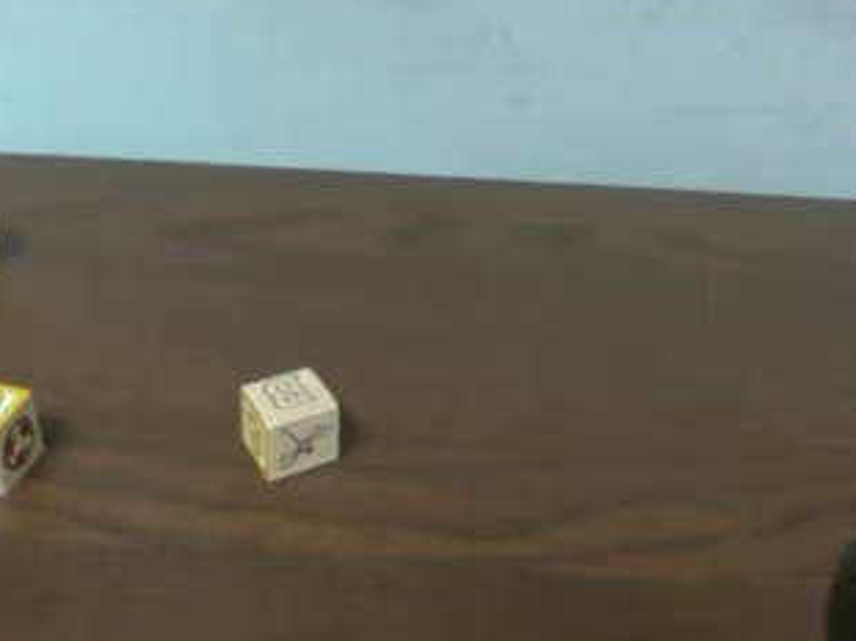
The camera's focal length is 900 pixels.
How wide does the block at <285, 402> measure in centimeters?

about 4.0 centimeters

